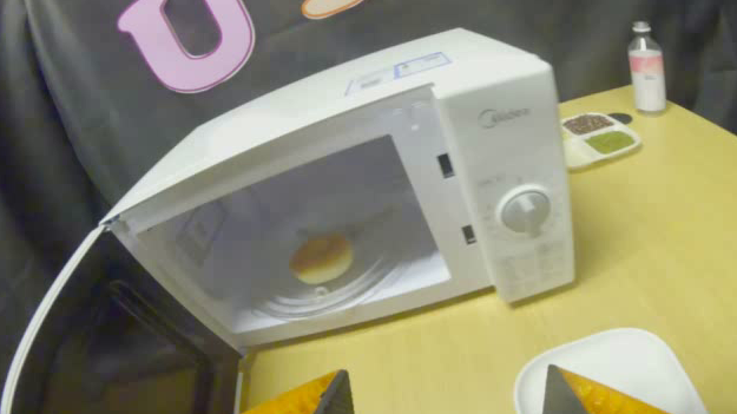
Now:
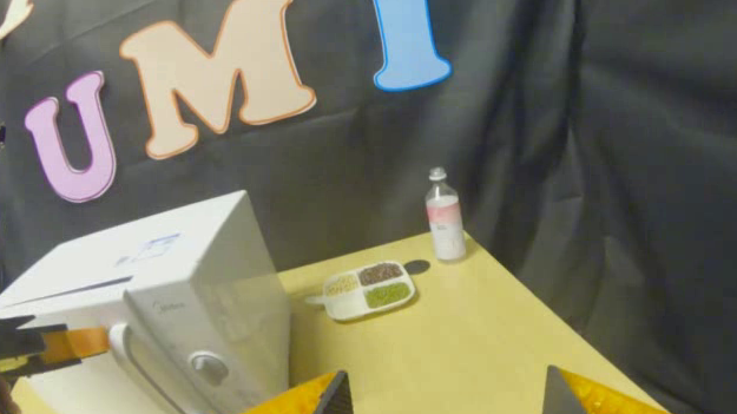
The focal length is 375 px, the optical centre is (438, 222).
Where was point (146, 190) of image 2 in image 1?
[298, 57]
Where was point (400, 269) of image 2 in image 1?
[608, 119]
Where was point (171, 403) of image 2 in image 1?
[449, 271]
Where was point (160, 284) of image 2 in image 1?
[497, 83]
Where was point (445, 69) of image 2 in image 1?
out of view
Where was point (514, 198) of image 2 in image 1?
[680, 65]
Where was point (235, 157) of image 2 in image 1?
[412, 12]
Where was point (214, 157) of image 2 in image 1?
[379, 17]
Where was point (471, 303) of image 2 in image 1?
[695, 153]
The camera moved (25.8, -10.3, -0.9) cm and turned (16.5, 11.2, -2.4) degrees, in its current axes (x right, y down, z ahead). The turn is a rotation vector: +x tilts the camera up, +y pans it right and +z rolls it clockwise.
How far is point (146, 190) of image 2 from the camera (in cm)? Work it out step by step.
Same point in image 1: (298, 57)
Lens distortion: too large to triangulate
Estimated depth: about 62.9 cm
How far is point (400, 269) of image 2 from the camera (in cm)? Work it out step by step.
Same point in image 1: (608, 119)
Lens distortion: too large to triangulate
Estimated depth: about 70.3 cm
